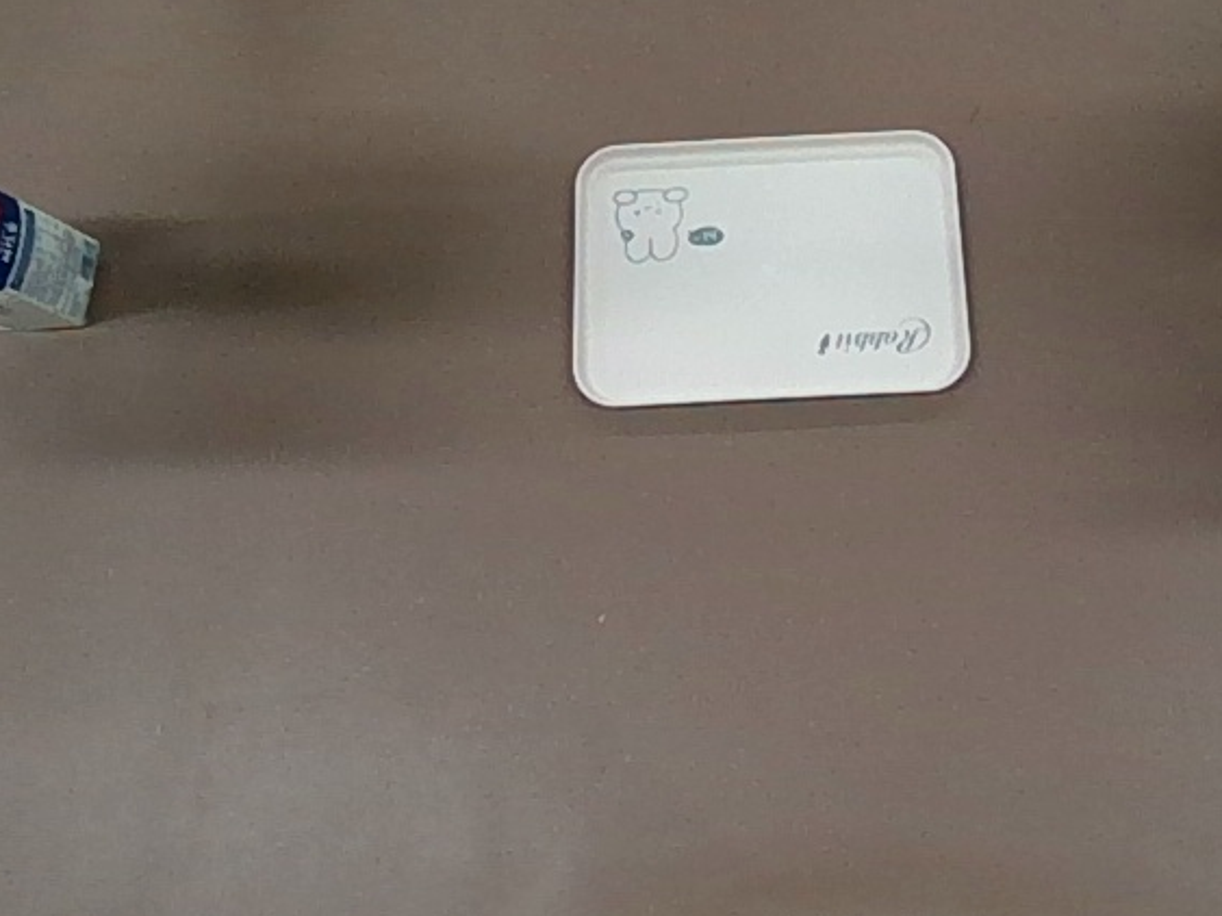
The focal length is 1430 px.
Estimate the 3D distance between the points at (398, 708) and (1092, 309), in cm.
59.8
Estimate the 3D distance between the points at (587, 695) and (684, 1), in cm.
57.6
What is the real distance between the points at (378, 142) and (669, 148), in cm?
24.5
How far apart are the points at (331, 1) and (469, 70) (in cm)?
14.4
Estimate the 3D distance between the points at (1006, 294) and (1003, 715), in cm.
31.8
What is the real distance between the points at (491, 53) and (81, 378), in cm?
41.5
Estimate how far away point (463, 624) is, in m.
1.044
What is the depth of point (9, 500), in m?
1.085
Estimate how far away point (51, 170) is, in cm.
118.2
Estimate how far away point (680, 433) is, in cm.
109.1
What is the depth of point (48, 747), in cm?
102.1
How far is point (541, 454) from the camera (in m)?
1.087
